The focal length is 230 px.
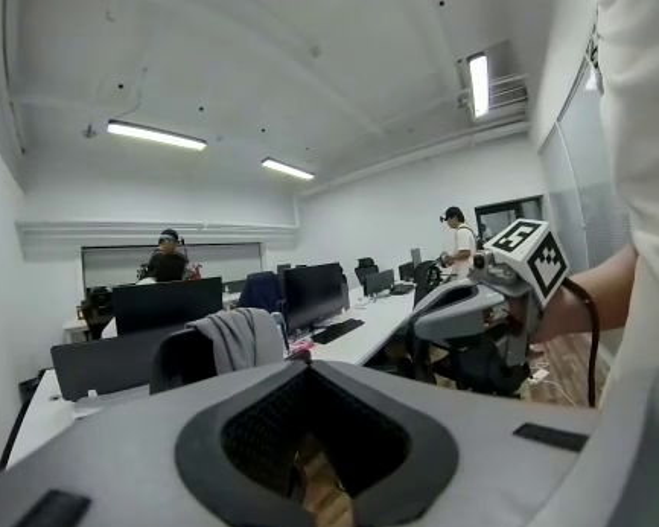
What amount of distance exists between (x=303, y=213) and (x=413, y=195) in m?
2.80

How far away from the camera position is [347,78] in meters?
2.70

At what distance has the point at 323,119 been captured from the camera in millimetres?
3635

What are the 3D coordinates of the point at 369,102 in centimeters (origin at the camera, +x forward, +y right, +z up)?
(333.2, 71.5, 268.2)

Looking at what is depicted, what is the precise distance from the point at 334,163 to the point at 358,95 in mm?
2142

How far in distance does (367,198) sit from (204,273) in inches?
155.06

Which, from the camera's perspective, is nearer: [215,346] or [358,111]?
[215,346]

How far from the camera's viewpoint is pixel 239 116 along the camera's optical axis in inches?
121.99

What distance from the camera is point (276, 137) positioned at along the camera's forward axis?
3938 mm

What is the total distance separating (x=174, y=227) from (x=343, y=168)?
3.82 metres

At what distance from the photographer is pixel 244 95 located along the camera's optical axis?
265.2 cm

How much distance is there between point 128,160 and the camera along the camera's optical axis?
115.28 inches

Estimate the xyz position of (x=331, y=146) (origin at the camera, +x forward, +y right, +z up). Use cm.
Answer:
(465.7, 6.4, 254.8)

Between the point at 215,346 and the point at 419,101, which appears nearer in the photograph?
the point at 215,346

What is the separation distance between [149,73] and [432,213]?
5146mm

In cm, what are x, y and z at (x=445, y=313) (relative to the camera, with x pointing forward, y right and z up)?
(23.4, 12.4, -5.4)

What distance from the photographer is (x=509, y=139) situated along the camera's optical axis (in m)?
3.35

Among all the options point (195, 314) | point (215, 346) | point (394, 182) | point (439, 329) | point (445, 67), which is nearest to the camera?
point (439, 329)

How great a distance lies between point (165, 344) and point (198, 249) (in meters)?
4.64

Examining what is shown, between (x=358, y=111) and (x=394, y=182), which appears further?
(x=394, y=182)

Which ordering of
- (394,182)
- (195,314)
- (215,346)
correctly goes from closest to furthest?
(215,346), (195,314), (394,182)

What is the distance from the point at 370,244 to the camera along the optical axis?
5088 mm

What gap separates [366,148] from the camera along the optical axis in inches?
185.78
